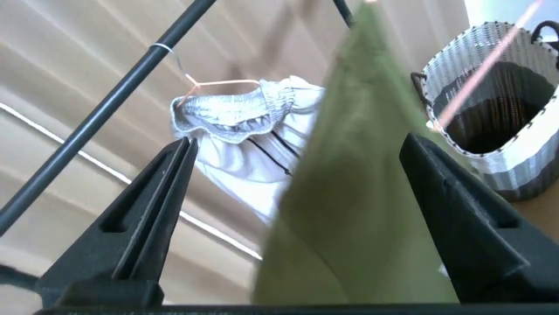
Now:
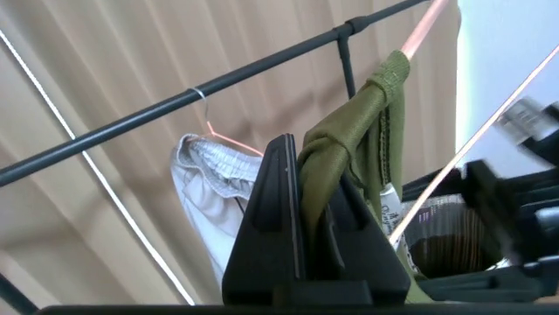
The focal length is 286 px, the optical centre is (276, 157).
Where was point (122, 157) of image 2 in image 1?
[127, 148]
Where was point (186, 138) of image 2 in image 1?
[175, 104]
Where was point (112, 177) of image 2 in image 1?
[127, 170]
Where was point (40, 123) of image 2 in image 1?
[34, 145]
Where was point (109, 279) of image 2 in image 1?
[171, 261]
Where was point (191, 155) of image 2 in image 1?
[188, 119]
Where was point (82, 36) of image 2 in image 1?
[22, 38]
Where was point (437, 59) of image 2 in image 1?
out of view
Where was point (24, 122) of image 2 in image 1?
[19, 150]
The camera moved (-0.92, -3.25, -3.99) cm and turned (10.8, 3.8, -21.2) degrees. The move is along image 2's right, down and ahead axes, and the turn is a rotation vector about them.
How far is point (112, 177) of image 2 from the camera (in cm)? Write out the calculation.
Same point in image 1: (127, 170)
Lens distortion: small
With the camera's turn undone = (127, 170) rotated by (-10.8, -3.8, 21.2) degrees = (97, 164)
Shift in x = 97 - 112 = -15 px
Pixels from centre = 97 - 276 = -179 px
Depth = (focal length * move right - pixels from centre * move ahead) / shift = (286 * (-0.92) - (-179) * (-3.99)) / (-15) = (-263.12 - 714.21) / (-15) = -977.33 / (-15) = 65.2 cm
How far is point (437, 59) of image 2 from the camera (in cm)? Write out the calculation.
Same point in image 1: out of view, so can't triangulate
Depth by eye ≈ 101.2 cm
